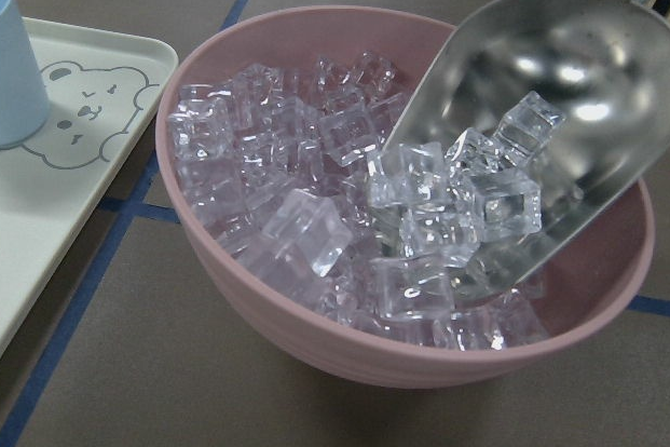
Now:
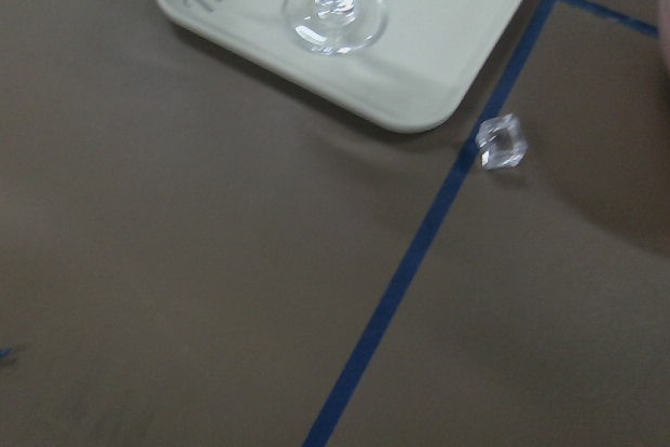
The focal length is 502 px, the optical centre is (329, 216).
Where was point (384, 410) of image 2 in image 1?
out of view
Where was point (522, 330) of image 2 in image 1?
out of view
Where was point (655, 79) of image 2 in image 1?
hidden
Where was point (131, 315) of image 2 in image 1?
out of view
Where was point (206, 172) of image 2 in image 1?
out of view
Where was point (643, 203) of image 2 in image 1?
out of view
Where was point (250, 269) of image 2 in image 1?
out of view
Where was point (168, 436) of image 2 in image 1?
out of view
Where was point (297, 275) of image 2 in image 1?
out of view
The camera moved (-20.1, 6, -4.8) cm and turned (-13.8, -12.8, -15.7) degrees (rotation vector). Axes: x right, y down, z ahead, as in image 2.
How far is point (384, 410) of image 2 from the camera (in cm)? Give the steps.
Match in image 1: out of view, so can't triangulate
Estimated depth ≈ 25.1 cm
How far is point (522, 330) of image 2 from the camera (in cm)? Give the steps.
Match in image 1: out of view, so can't triangulate
Estimated depth ≈ 26.4 cm
